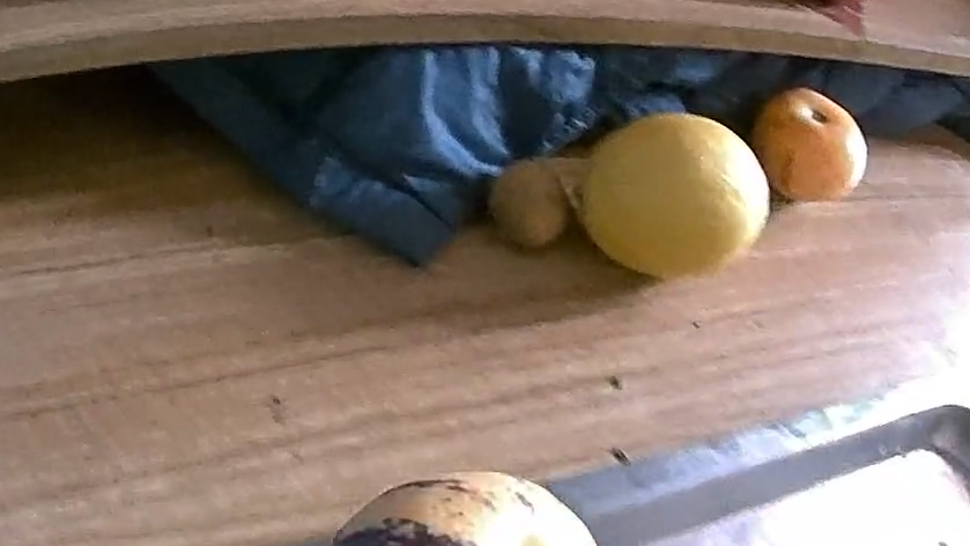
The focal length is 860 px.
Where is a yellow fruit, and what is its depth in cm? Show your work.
Location: (674, 192)
Edge pixels: (674, 113), (674, 277)
Size in the image = 277 − 113 = 164 px
Physical size ≈ 5.3 cm
Distance = focal length × physical size / size in the image = 860 × 5.3 / 164 = 27.8 cm
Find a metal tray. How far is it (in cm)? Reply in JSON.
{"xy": [835, 516], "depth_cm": 24.7}
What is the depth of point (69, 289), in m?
0.242
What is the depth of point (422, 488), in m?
0.137
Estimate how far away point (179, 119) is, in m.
0.288
